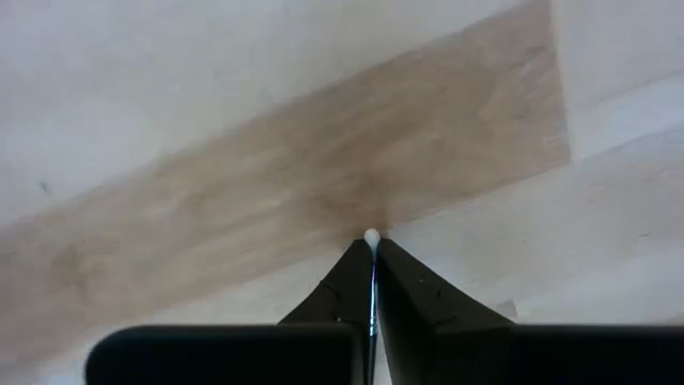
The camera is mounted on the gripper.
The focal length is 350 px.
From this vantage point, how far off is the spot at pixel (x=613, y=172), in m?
0.099
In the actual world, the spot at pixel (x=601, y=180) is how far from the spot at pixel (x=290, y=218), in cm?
9.2
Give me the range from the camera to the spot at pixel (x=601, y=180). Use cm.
10.0
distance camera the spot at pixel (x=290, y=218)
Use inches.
4.0
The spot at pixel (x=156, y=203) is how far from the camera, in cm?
10.0
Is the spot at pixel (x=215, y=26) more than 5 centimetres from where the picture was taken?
yes
